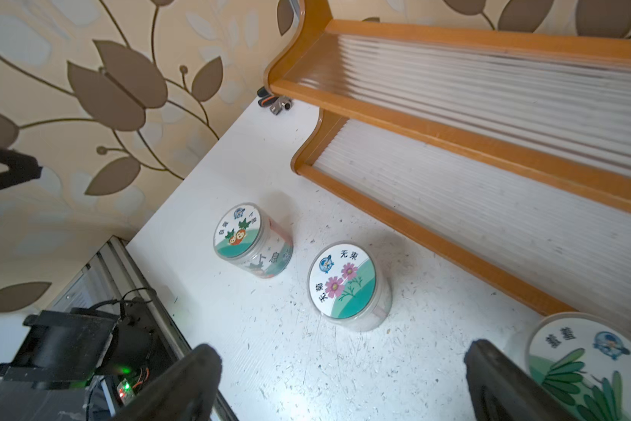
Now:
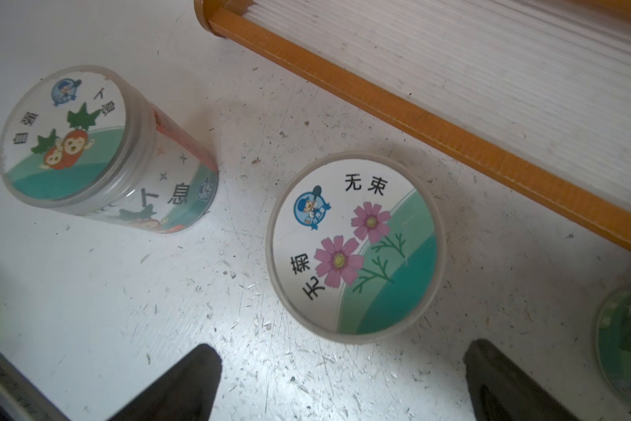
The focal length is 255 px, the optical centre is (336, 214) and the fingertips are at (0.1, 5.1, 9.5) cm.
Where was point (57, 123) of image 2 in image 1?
[234, 226]
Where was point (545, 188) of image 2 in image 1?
[465, 261]
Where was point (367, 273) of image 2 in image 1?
[345, 292]
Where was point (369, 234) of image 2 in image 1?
[347, 276]
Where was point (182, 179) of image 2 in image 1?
[276, 250]
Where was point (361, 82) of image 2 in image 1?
[367, 200]
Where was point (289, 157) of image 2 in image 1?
[330, 239]
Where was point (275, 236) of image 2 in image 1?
[311, 275]
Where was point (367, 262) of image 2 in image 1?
[346, 288]
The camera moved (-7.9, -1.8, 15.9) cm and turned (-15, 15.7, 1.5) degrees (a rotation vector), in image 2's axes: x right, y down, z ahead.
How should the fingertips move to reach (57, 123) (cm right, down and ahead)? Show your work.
In image 1: (234, 226)
Lens distortion: small
With the camera's turn undone = (234, 226) rotated by (15, -15.7, -1.5) degrees = (136, 158)
Disparity in x = 136 - 57 = 79 px
Pixels from centre = 136 - 336 = -200 px
Depth = (focal length * move right - pixels from centre * move ahead) / disparity = (255 * (-7.9) - (-200) * 15.9) / 79 = (-2014.5 - (-3180)) / 79 = 1165.5 / 79 = 14.8 cm
Right of the camera ≈ -16.3 cm
Down from the camera ≈ -4.9 cm
From the fingertips = (right, down, depth) - fingertips = (-16.3, -4.9, 14.8) - (0.1, 5.1, 9.5) = (-16.4, -10.0, 5.3) cm
Between the fingers? no
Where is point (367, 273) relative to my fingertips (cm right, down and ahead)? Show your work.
In image 1: (345, 292)
Lens distortion: small
With the camera's turn undone = (345, 292) rotated by (15, -15.7, -1.5) degrees = (276, 224)
Disparity in x = 276 - 367 = -91 px
Pixels from centre = 276 - 336 = -60 px
Depth = (focal length * move right - pixels from centre * move ahead) / disparity = (255 * (-7.9) - (-60) * 15.9) / (-91) = (-2014.5 - (-954)) / (-91) = -1060.5 / (-91) = 11.7 cm
Right of the camera ≈ 1.4 cm
Down from the camera ≈ 2.5 cm
From the fingertips = (right, down, depth) - fingertips = (1.4, 2.5, 11.7) - (0.1, 5.1, 9.5) = (1.3, -2.6, 2.2) cm
Between the fingers? no
